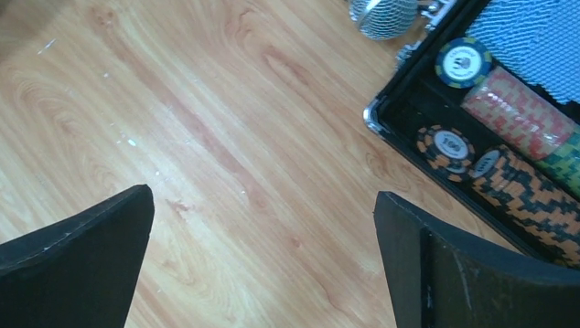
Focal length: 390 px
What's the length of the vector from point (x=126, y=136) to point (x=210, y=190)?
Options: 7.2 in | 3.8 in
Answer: 3.8 in
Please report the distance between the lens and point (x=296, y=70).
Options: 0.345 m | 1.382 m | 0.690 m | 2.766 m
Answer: 0.345 m
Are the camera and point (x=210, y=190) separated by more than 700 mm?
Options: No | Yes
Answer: No
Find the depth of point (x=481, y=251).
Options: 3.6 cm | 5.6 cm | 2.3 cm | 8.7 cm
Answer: 8.7 cm
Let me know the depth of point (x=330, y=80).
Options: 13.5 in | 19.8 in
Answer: 13.5 in
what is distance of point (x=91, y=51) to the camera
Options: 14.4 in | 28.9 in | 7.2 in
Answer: 14.4 in
